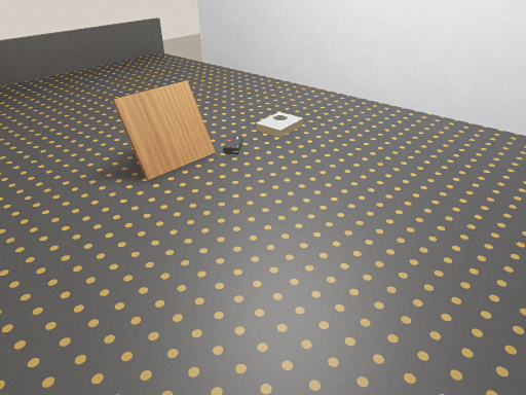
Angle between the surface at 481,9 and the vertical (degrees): 0
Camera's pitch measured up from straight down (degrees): 58
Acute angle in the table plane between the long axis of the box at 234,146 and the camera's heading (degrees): 8
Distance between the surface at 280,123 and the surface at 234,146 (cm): 14.3
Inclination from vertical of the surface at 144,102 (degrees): 28
